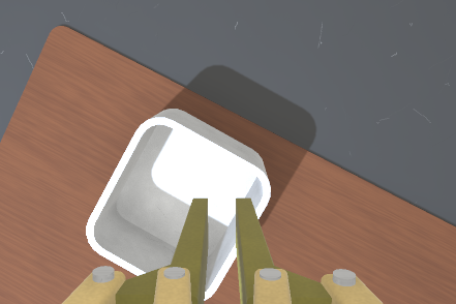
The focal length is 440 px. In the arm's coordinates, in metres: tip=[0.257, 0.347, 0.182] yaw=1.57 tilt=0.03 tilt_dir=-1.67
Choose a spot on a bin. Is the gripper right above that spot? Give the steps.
Bin: at (170, 191)
Going straight down, the gripper lands at: (229, 131)
Offset right in the picture ≈ -0.051 m
Offset up in the picture ≈ -0.052 m
Picture right, in the arm's axes = (cos(yaw), sin(yaw)) = (cos(1.57), sin(1.57)) = (0.001, 1.000)
Picture up, in the arm's axes = (-sin(yaw), cos(yaw)) = (-1.000, 0.001)
Move = offset right · picture right + offset up · picture up = -0.051 · (0.001, 1.000) + (-0.052) · (-1.000, 0.001) = (0.052, -0.051) m
Goal = tip + move = (0.257, 0.347) + (0.052, -0.051) = (0.309, 0.296) m
Distance to move = √(0.052² + (-0.051)²) = 0.073 m
Lined up (within 0.02 m)? 0.073 ≥ 0.02, so no
